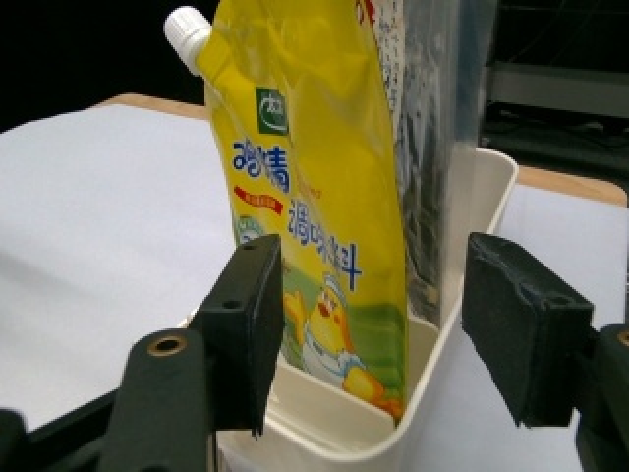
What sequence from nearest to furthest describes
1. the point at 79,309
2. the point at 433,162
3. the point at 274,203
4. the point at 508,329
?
the point at 508,329, the point at 433,162, the point at 274,203, the point at 79,309

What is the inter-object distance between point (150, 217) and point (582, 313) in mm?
420

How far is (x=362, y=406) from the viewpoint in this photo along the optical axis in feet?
0.60

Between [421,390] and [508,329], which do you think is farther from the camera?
[421,390]

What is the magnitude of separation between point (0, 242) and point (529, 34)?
1896 mm

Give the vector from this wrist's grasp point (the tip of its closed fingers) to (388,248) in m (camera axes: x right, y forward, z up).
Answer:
(0.010, 0.033, 0.002)

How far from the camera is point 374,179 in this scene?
0.14 metres

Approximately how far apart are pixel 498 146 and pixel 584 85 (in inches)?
16.78

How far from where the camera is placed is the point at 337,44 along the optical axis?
0.439 feet

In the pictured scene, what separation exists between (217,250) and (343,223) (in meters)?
0.25

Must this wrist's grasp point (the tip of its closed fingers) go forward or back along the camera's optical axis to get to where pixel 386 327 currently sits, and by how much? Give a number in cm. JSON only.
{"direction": "forward", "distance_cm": 4.8}

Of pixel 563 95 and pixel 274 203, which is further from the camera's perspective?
pixel 563 95

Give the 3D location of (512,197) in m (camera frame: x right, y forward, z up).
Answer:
(0.195, 0.410, 0.038)

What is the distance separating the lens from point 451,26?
140 mm

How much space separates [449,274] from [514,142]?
189.0 centimetres

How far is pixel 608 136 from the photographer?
1830 mm

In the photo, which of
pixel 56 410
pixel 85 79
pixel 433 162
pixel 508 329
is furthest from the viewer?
pixel 85 79

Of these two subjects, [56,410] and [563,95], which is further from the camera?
[563,95]

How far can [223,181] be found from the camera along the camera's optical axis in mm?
477

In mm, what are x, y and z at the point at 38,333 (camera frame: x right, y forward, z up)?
(-203, 325, -72)

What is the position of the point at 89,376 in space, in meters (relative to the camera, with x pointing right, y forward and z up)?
(-0.149, 0.291, -0.093)

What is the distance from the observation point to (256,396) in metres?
0.07

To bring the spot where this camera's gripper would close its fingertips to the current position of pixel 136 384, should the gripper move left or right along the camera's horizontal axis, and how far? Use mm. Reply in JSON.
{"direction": "left", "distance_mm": 40}

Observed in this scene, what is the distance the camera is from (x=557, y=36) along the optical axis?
162.3 centimetres

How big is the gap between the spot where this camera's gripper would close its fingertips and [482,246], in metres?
0.03

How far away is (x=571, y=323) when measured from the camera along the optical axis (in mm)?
68

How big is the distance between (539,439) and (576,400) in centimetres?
19.7
